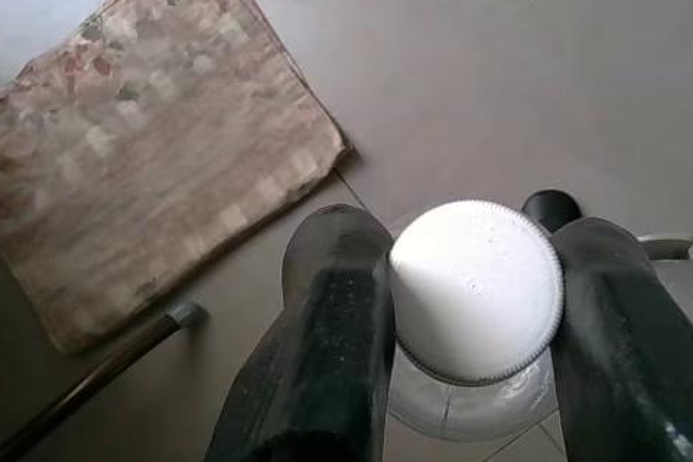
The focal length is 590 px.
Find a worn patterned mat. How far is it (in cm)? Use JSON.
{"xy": [136, 140], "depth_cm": 67.6}
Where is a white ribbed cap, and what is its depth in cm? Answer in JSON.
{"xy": [477, 289], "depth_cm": 8.5}
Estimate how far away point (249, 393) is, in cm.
6.0
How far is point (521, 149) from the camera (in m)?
0.64
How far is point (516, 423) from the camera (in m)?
0.11
